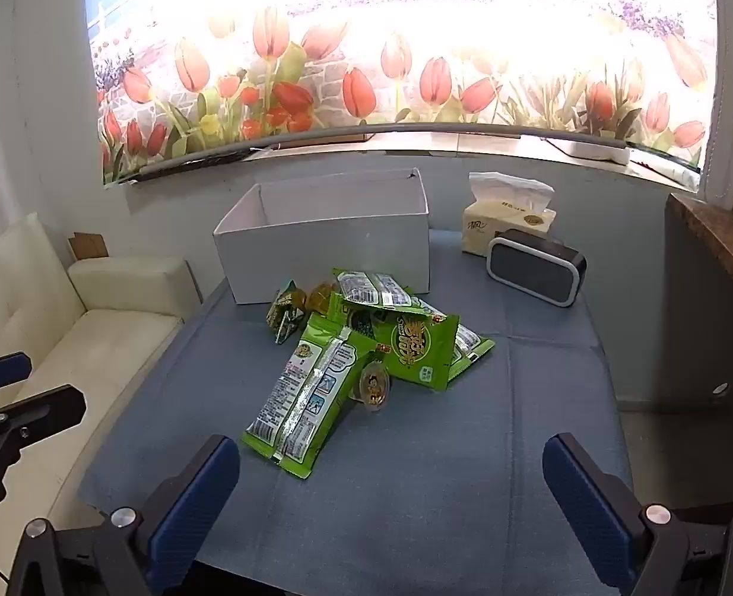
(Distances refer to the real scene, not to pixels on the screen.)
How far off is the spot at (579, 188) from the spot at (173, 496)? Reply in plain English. roughly 77.5cm
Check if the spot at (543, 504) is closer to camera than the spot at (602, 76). yes
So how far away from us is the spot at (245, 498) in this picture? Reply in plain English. Roughly 28.2cm.
